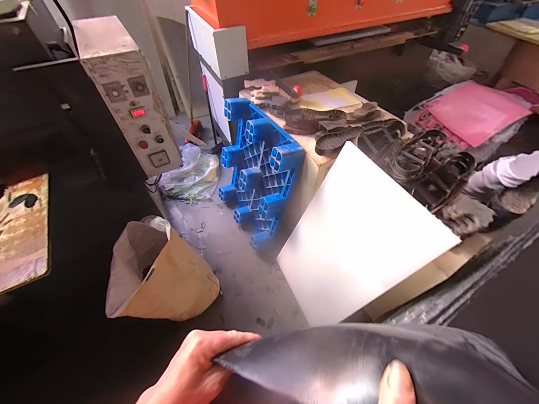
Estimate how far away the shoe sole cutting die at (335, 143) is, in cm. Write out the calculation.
Opposite edges: (315, 151), (362, 128)
Actual size: about 24.0 cm
Apparent size = sqrt((362 - 315)^2 + (151 - 128)^2) = 52 px
Focal length: about 230 px
Distance from the camera = focal length * actual size / apparent size = 230 * 24.0 / 52 = 106.2 cm
